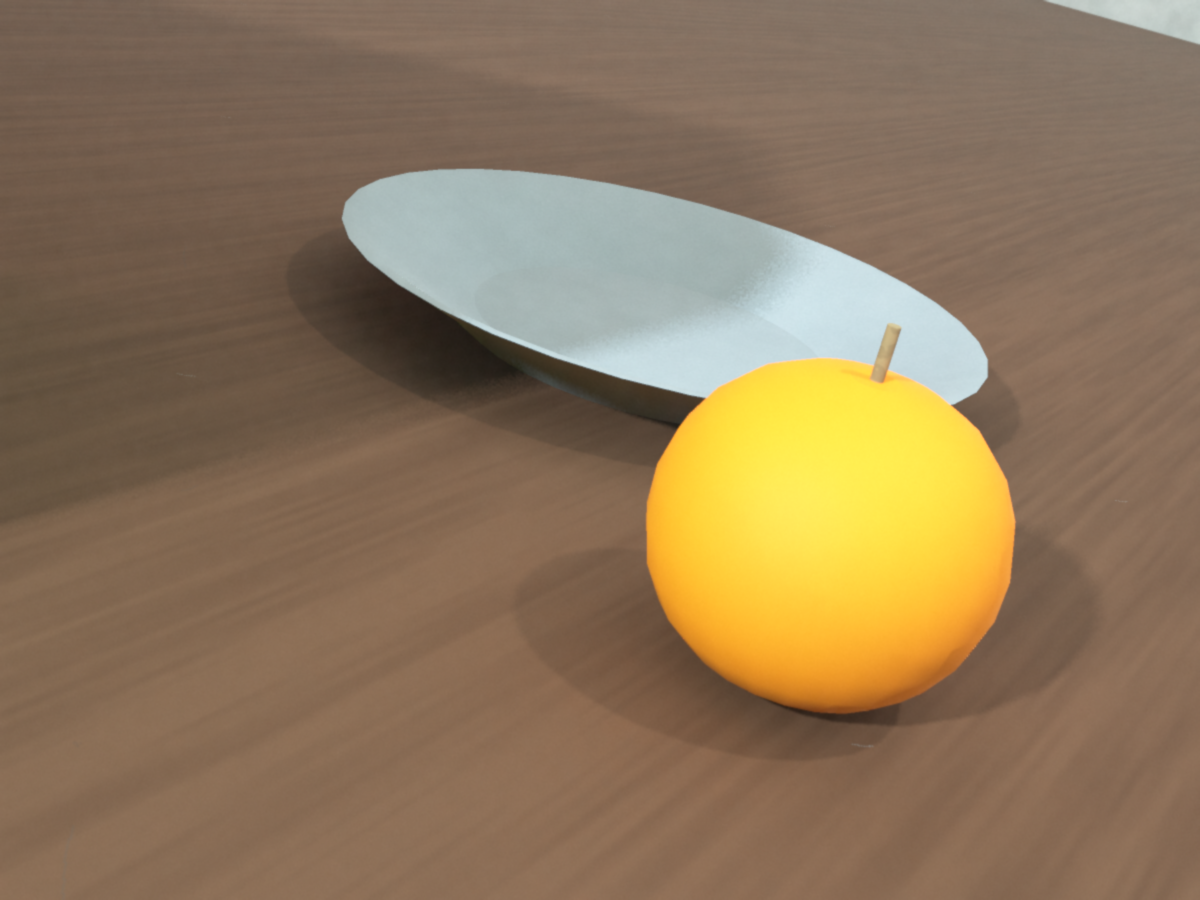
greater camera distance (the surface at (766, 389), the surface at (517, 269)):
The surface at (517, 269)
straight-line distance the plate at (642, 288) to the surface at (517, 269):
4.1 centimetres
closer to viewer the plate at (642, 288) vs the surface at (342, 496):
The surface at (342, 496)
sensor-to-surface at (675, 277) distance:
47.9 centimetres
